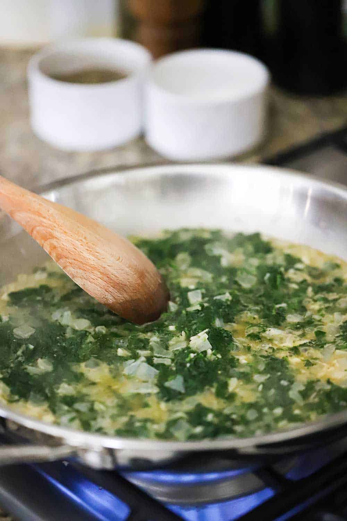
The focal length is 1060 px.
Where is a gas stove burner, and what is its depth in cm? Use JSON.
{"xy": [204, 483], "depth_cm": 52.6}
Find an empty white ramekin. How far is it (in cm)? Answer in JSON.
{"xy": [205, 104], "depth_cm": 76.1}
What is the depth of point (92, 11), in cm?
96.4
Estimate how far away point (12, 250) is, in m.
0.642
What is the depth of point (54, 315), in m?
0.603
